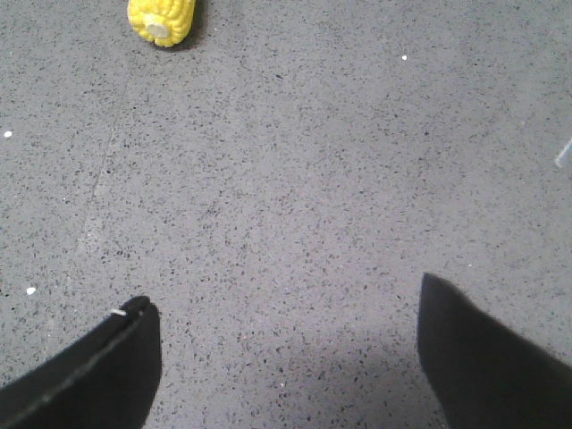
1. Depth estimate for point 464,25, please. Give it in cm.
39.4cm
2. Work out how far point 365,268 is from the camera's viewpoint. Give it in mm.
278mm
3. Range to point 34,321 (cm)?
26.4cm
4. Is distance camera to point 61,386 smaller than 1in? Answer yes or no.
No
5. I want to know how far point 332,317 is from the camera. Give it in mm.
263mm
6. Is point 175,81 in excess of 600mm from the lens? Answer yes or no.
No
